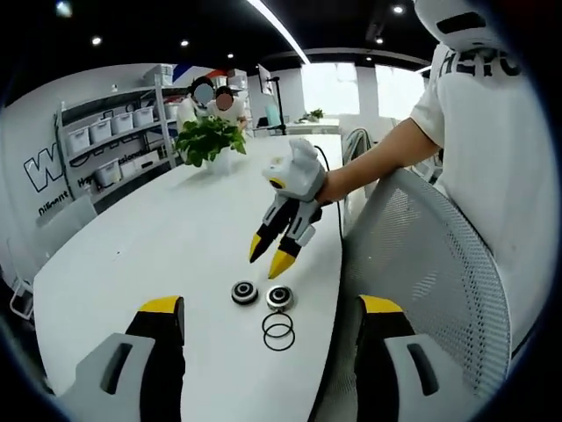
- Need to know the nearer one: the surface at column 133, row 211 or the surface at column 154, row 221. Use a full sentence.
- Weighing the surface at column 133, row 211 against the surface at column 154, row 221 for camera distance, the nearer is the surface at column 154, row 221.
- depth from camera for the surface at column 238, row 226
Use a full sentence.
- The image puts the surface at column 238, row 226 at a depth of 0.468 metres.
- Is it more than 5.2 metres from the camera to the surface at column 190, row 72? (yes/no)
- No
